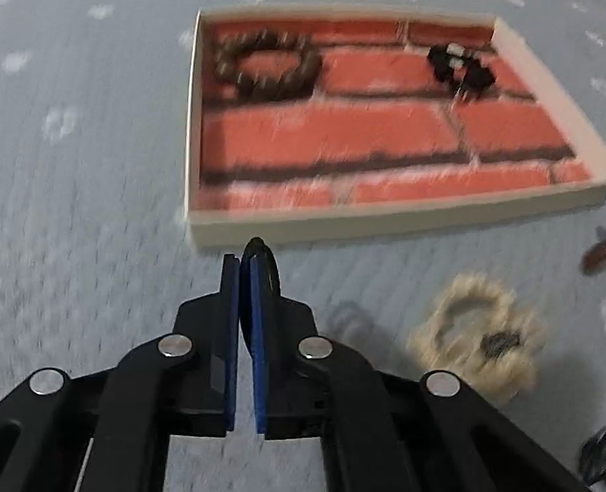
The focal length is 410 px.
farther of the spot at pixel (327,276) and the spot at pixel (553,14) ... spot at pixel (553,14)
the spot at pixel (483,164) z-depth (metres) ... 0.29
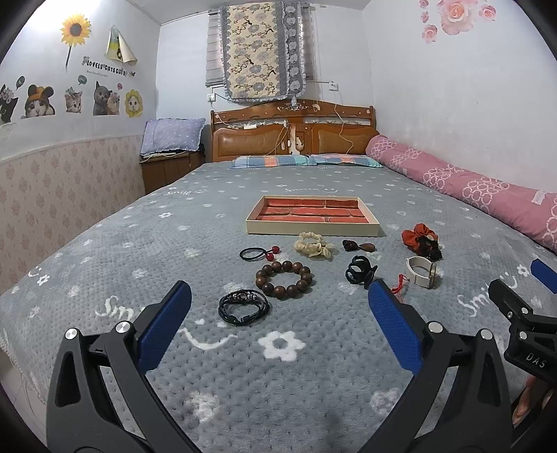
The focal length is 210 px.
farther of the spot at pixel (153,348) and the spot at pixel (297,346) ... spot at pixel (297,346)
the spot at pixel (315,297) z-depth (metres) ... 0.31
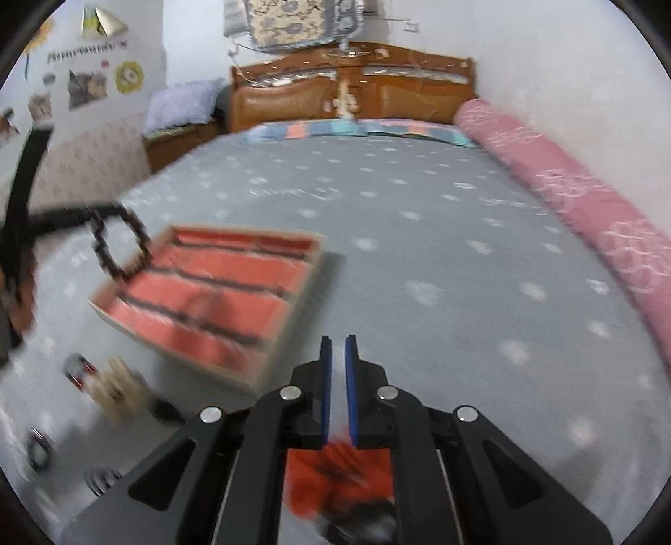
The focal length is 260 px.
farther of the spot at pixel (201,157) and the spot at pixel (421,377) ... spot at pixel (201,157)
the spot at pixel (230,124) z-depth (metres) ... 1.60
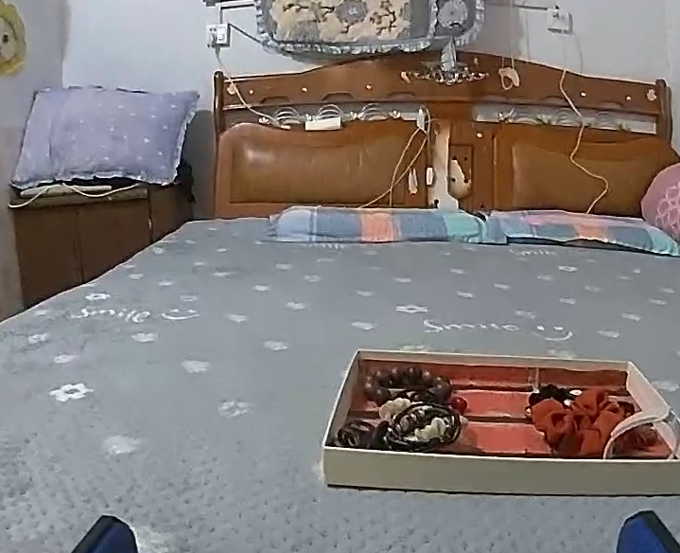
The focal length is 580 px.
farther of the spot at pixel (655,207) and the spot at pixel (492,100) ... spot at pixel (492,100)
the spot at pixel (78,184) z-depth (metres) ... 1.94
